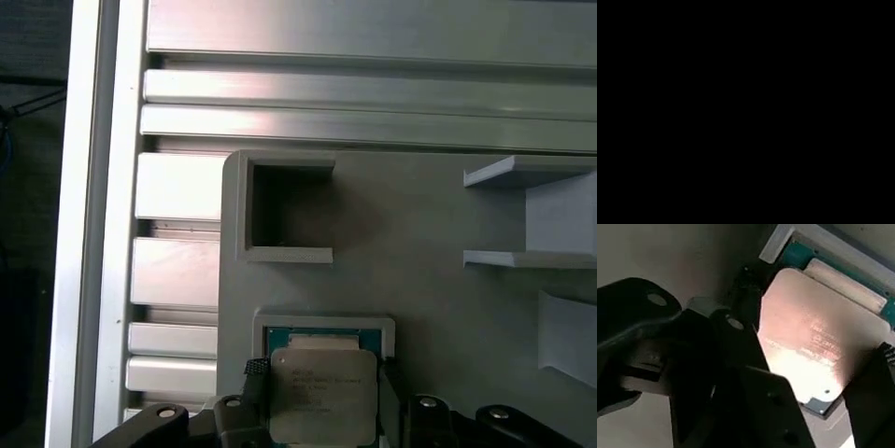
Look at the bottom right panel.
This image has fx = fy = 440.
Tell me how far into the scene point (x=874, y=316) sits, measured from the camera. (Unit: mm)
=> 139
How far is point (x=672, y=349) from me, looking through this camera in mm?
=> 109
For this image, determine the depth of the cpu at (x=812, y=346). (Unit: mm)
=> 145
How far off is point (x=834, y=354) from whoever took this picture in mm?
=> 146
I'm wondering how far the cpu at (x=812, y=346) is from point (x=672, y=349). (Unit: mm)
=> 54
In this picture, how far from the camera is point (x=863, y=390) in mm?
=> 141
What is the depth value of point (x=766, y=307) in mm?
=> 139
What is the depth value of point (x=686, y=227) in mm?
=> 143
